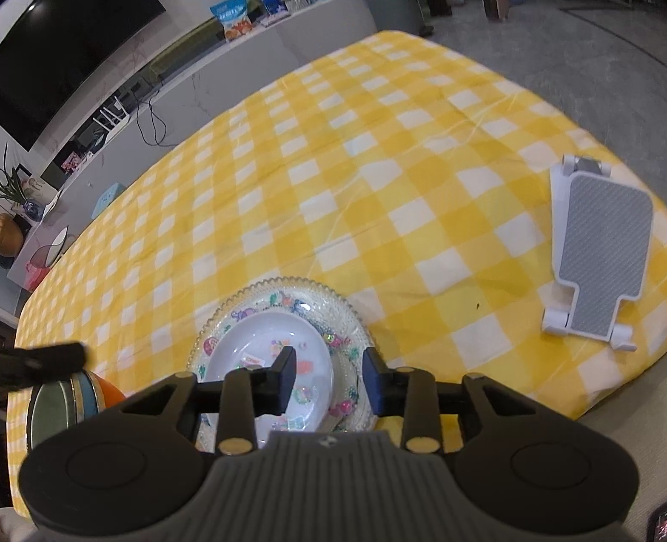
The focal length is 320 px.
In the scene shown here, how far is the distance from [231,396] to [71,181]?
2104mm

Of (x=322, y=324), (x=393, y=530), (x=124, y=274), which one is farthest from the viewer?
(x=124, y=274)

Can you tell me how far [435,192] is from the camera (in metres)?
0.24

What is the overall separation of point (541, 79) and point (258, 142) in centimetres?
108.5

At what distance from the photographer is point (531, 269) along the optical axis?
0.18 meters

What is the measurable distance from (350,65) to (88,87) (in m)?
1.78

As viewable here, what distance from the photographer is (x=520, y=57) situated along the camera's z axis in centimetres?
90.5

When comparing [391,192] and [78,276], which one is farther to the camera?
[78,276]

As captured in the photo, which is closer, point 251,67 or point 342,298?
point 342,298

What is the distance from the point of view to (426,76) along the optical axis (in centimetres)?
32.5

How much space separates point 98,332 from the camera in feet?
1.09

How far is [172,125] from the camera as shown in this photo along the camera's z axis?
1398mm

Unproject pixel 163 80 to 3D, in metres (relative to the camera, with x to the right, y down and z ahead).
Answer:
(-0.960, -1.091, 1.388)

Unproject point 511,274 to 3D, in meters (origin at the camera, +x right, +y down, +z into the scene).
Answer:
(0.115, 0.001, 0.184)

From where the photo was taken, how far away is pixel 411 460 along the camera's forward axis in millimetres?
51

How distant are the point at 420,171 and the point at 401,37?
1.112 ft

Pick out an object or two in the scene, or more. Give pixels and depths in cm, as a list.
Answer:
- white plate [267, 345]: 21.1 cm

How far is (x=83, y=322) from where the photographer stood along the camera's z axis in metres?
0.36
